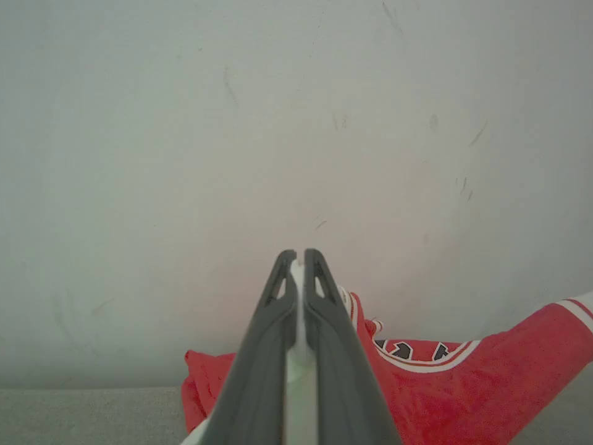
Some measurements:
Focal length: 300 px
Are the camera and the pale wall near x=225, y=123 separated by more than 20 inches? True or false?
False
Which is the more faraway one, pixel x=516, y=65 or pixel x=163, y=75?
Pixel x=516, y=65
Tell me how far it is between the pale wall near x=225, y=123 and pixel x=387, y=199. (Unit: inches)
Approximately 7.3 inches
distance camera pixel x=508, y=162
(Unit: inches)
Approximately 13.9 inches
Tell me how far it is between pixel x=423, y=120 and pixel x=163, y=75. (Unit: inches)
Approximately 9.4 inches
Is pixel x=423, y=120 less than 6 inches from the camera? True or false?
False
Camera distance of pixel x=42, y=277? (Unit: inches)
Approximately 10.9 inches
